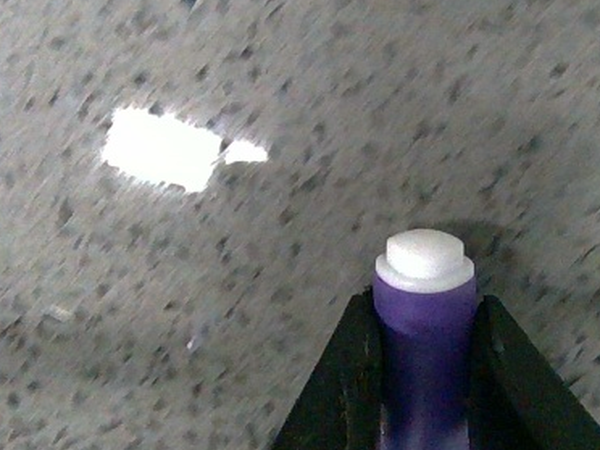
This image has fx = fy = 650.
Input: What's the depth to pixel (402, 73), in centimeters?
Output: 9.4 cm.
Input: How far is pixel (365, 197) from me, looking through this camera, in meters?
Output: 0.099 m.
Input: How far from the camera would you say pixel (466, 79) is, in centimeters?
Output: 9.4 cm.
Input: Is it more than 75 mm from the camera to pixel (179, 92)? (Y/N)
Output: Y.
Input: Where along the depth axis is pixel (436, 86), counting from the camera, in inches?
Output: 3.7 in.
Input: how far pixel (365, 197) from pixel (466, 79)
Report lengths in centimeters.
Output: 2.4 cm.
